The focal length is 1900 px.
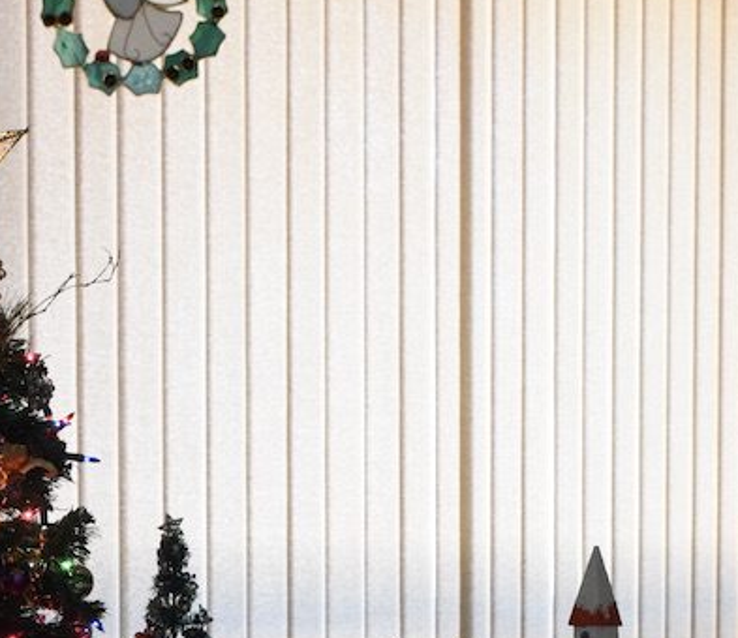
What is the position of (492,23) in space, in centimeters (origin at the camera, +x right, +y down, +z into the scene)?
(31, -75, 486)

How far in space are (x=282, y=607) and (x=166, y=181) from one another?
3.23ft

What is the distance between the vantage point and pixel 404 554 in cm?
452

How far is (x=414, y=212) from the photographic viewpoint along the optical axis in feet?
15.2

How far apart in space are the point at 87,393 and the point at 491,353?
48.2 inches

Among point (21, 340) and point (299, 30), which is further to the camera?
point (299, 30)

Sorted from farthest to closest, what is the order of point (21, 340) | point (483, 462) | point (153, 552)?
point (483, 462)
point (153, 552)
point (21, 340)

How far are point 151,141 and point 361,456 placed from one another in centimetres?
90

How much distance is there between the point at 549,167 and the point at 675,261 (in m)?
0.55

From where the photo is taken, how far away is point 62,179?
157 inches

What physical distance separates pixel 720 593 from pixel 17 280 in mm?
2395

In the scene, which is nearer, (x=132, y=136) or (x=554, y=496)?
(x=132, y=136)

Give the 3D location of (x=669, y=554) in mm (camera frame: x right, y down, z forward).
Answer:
(823, 645, 5185)

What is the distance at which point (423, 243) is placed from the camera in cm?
464

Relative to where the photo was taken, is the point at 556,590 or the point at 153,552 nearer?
the point at 153,552

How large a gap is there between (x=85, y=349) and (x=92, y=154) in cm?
41

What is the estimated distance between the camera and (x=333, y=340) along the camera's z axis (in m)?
4.42

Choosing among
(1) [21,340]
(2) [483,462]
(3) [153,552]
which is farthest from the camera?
(2) [483,462]

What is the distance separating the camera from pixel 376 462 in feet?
14.7

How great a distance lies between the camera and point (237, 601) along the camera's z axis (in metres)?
4.17

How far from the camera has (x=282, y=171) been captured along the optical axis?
4340mm

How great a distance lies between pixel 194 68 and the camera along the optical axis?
285 centimetres

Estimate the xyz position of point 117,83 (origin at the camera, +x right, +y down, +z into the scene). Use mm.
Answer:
(-366, -342, 2779)
